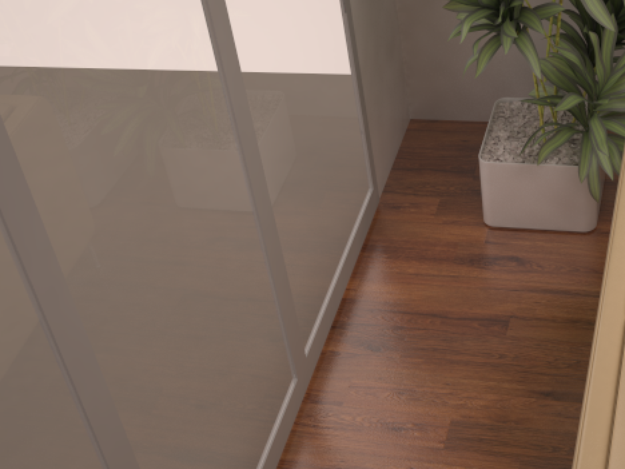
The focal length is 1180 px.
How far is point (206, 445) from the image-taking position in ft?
10.4

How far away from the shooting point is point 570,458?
3.57 metres

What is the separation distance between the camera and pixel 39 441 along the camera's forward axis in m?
2.35

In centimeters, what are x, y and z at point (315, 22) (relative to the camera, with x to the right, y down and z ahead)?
(1, -68, 382)

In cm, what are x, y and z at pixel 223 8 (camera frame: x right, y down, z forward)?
(-23, -58, 309)

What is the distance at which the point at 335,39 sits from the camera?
4028 millimetres

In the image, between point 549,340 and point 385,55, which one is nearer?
point 549,340

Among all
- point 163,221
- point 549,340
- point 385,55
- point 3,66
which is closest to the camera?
point 3,66

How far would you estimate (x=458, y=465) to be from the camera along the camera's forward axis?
361 cm

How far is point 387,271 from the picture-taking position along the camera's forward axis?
14.3 feet

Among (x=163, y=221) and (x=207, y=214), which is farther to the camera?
(x=207, y=214)

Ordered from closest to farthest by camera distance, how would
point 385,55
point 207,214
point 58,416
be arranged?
point 58,416 < point 207,214 < point 385,55

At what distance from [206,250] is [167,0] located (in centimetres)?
66

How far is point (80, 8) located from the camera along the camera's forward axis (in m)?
2.41

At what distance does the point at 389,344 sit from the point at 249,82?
120cm

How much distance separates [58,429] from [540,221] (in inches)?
96.1

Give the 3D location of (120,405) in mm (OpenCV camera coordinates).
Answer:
(-436, 389, 2673)

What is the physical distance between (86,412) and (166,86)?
2.62 feet

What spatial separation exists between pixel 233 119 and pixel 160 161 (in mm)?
453

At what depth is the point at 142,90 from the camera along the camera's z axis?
2689 mm

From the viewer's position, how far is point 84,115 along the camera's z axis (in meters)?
2.45

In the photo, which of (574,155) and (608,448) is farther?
(574,155)

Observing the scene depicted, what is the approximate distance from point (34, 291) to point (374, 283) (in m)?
2.18
